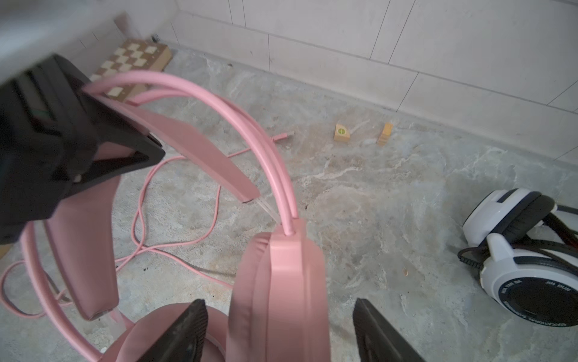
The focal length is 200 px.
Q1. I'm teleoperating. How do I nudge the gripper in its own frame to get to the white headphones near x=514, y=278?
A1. Right 283 mm; down 102 mm; forward 109 mm.

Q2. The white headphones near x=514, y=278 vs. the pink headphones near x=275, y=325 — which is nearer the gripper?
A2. The pink headphones.

